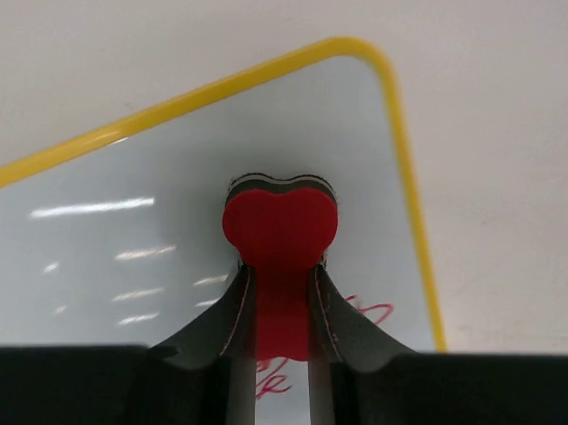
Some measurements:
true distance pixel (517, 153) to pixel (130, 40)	11.7 in
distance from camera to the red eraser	5.3 in
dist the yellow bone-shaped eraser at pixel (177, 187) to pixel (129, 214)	yellow bone-shaped eraser not found
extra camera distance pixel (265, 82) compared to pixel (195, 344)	8.7 in
